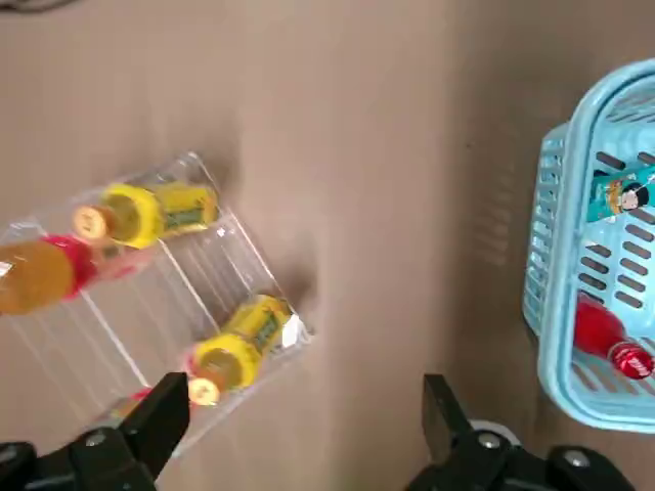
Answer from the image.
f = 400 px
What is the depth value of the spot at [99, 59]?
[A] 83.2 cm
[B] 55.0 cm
B

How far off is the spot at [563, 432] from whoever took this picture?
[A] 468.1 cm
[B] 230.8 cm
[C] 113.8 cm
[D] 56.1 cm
D

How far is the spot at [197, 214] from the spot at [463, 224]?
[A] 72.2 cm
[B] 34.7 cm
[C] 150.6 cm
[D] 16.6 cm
B

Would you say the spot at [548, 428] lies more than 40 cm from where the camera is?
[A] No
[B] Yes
B

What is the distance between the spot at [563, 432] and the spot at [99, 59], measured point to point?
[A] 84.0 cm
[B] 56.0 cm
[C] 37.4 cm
A

